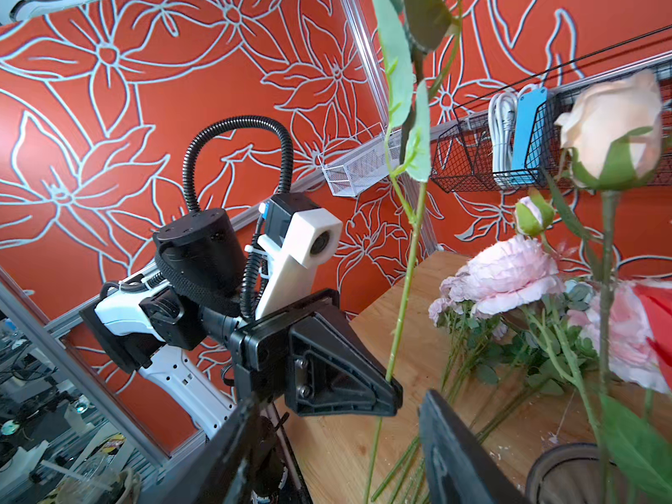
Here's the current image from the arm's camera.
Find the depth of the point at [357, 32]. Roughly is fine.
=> 0.83m
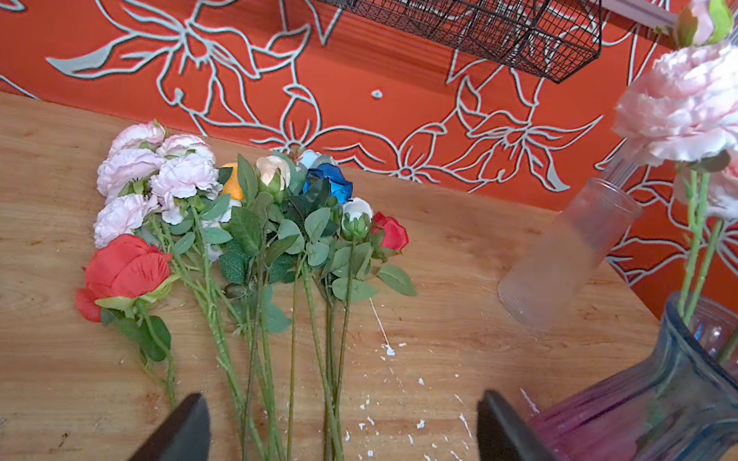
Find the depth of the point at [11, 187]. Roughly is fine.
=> 0.41m
